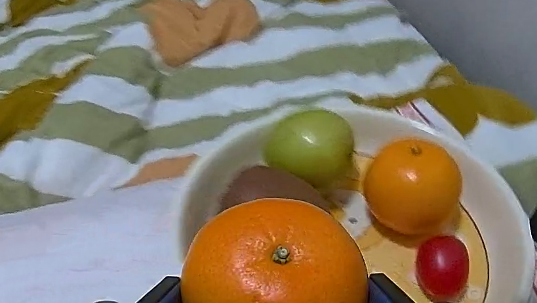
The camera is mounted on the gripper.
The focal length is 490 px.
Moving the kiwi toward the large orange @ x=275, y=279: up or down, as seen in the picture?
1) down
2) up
1)
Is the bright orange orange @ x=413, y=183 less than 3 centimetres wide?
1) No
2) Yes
1)
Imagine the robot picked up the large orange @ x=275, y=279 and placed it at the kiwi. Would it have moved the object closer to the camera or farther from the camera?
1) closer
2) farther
2)
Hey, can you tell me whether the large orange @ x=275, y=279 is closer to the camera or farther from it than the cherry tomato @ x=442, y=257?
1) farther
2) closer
2)
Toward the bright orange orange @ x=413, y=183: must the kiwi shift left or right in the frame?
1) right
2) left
1)
